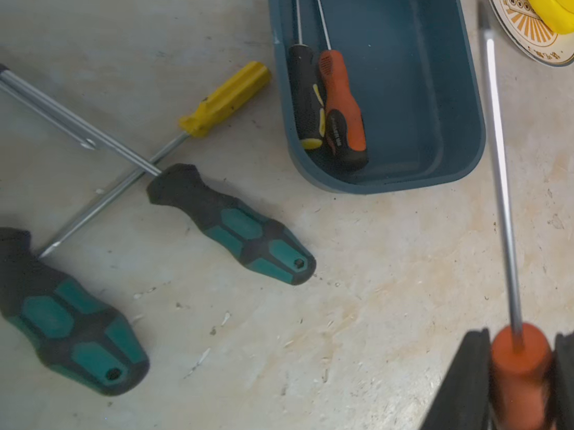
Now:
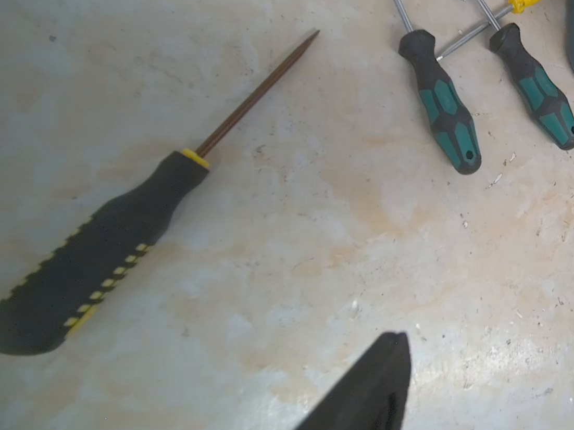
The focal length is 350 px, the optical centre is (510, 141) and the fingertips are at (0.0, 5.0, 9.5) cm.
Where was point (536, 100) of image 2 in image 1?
[234, 248]
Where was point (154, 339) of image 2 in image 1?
out of view
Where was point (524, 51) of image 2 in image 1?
[207, 192]
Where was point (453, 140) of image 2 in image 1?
[75, 368]
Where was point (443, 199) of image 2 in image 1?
[102, 428]
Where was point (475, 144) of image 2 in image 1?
[125, 351]
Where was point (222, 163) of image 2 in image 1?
out of view
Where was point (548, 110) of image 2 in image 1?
[253, 255]
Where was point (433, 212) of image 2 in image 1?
out of view
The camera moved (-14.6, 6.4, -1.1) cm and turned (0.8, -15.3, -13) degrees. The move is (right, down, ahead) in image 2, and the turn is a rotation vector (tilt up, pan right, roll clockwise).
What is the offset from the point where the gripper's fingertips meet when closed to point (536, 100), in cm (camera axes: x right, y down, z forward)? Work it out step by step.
In image 1: (234, 248)
Lens distortion: small
Corrected for the turn = (234, 248) rotated by (-0.8, 15.3, 13) degrees = (347, 191)
Disparity in x = 347 - 536 = -189 px
Pixels from centre = 347 - 510 = -163 px
Depth = (focal length · move right - pixels from centre · move ahead) / disparity = (350 · (-14.6) - (-163) · (-1.1)) / (-189) = (-5110 - 179.3) / (-189) = -5289.3 / (-189) = 28.0 cm
Right of the camera ≈ 2.1 cm
Down from the camera ≈ -3.1 cm
From the fingertips = (right, down, depth) - fingertips = (2.1, -3.1, 28.0) - (0.0, 5.0, 9.5) = (2.1, -8.1, 18.5) cm
Between the fingers? no
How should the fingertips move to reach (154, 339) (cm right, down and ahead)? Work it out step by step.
In image 1: out of view, so can't triangulate
Depth by eye ≈ 17.6 cm
Right of the camera ≈ -18.0 cm
Down from the camera ≈ 9.3 cm
From the fingertips = (right, down, depth) - fingertips = (-18.0, 9.3, 17.6) - (0.0, 5.0, 9.5) = (-18.0, 4.3, 8.1) cm
Between the fingers? no
